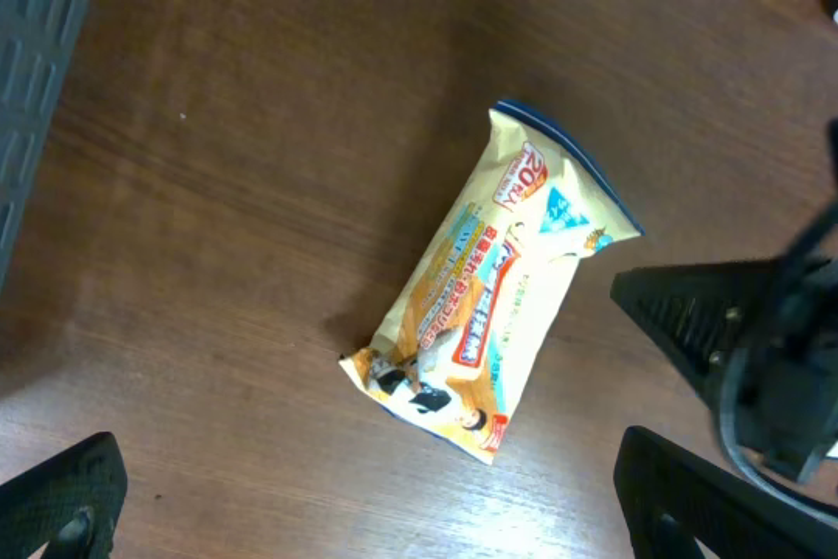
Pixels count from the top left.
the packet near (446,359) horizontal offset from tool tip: 42 millimetres to the right
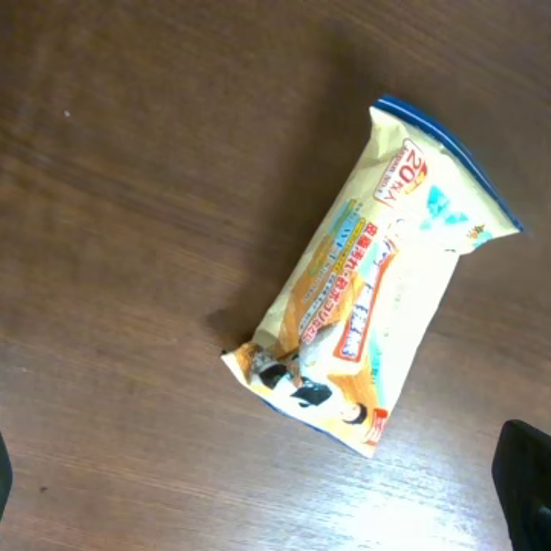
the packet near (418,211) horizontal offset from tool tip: 101 millimetres to the right
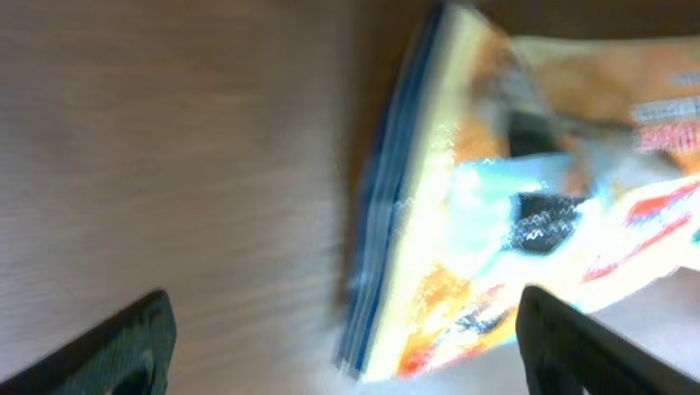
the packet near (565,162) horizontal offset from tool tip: 60 millimetres to the right
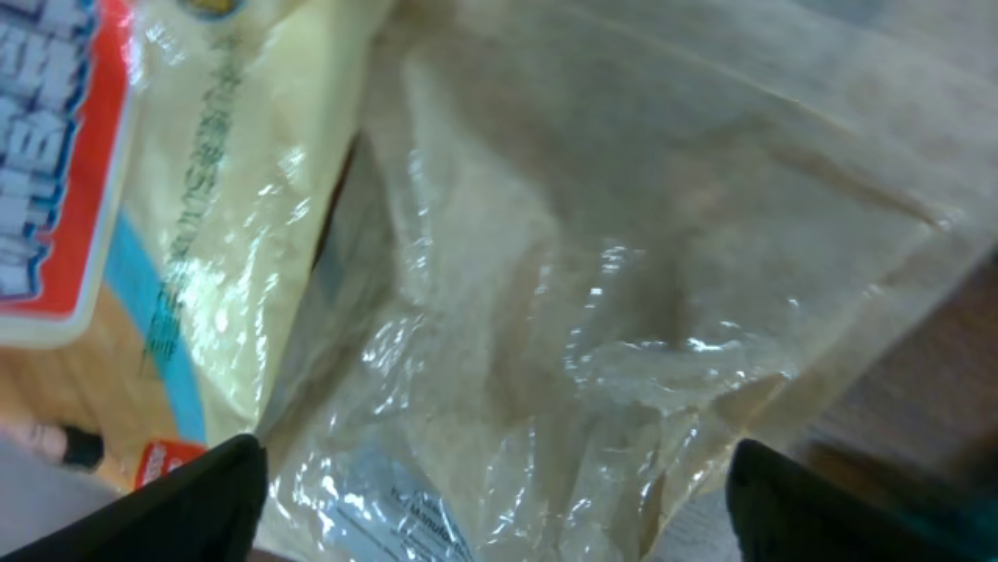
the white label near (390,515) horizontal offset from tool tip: 30 millimetres to the left
